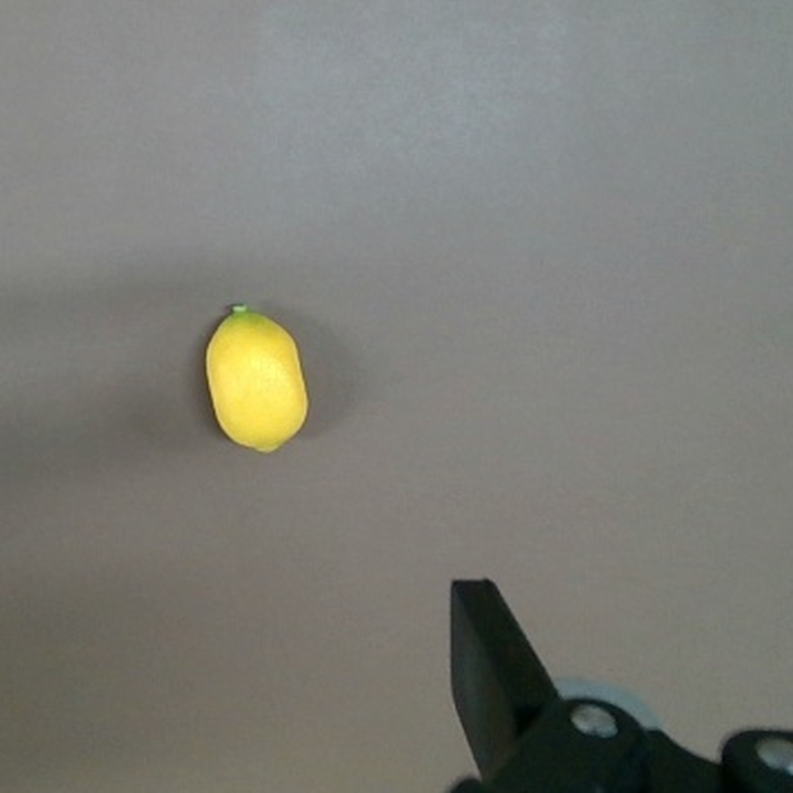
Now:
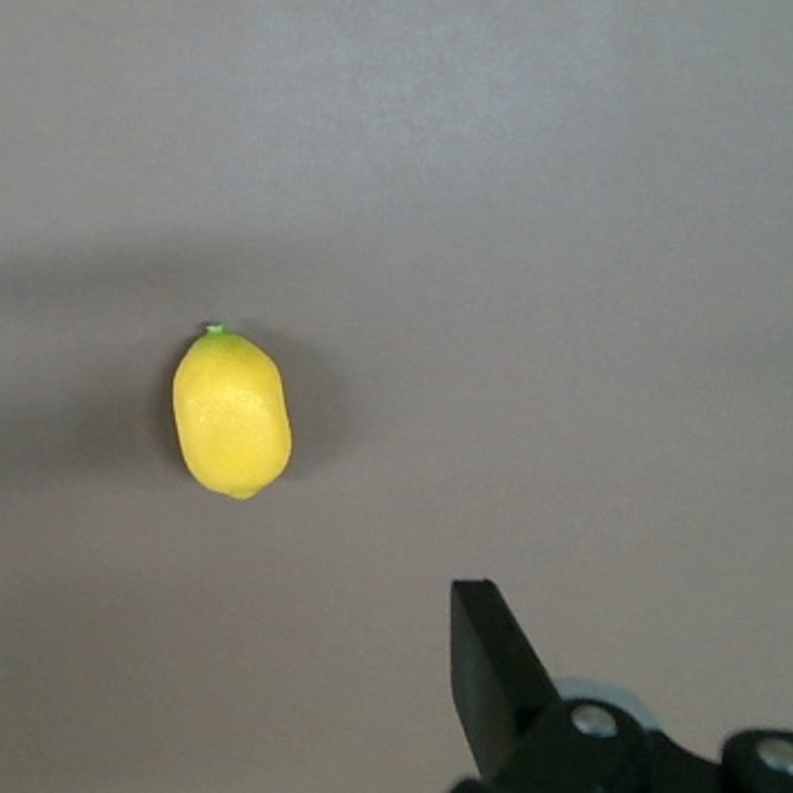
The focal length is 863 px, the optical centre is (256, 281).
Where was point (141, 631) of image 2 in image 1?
[183, 575]
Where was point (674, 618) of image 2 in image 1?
[643, 549]
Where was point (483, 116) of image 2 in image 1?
[461, 123]
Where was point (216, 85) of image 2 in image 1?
[235, 104]
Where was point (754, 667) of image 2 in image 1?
[714, 590]
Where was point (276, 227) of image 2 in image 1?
[289, 222]
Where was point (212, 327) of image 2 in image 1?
[237, 308]
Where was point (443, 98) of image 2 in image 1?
[427, 109]
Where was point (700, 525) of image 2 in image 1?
[662, 467]
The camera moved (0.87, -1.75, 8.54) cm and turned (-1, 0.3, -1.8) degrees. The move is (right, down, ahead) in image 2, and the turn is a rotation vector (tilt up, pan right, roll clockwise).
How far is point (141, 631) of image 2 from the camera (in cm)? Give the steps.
Same point in image 1: (183, 575)
Lens distortion: small
Without the rotation = (183, 575) rotated by (1, -0.3, 1.8) degrees = (170, 556)
Shift in y = 556 − 631 = -75 px
Pixels from centre = 556 − 281 = 275 px
Depth = (focal length × move down − pixels from centre × move ahead) / shift = (863 × (-1.75) − 275 × 8.54) / (-75) = (-1510.25 − 2348.5) / (-75) = -3858.75 / (-75) = 51.5 cm
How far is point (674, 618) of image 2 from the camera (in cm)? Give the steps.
Same point in image 1: (643, 549)
Lens distortion: small
Without the rotation = (643, 549) rotated by (1, -0.3, 1.8) degrees = (627, 544)
Shift in y = 544 − 618 = -74 px
Pixels from centre = 544 − 281 = 263 px
Depth = (focal length × move down − pixels from centre × move ahead) / shift = (863 × (-1.75) − 263 × 8.54) / (-74) = (-1510.25 − 2246.02) / (-74) = -3756.27 / (-74) = 50.8 cm
